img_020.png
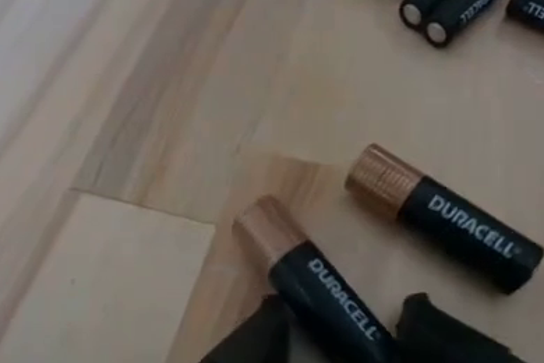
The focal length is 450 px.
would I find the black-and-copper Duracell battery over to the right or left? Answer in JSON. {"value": "right"}
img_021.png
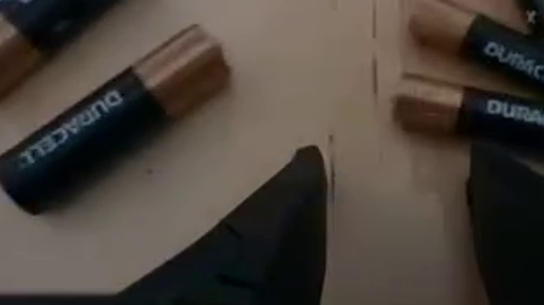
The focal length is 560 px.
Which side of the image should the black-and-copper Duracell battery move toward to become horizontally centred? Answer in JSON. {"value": "right"}
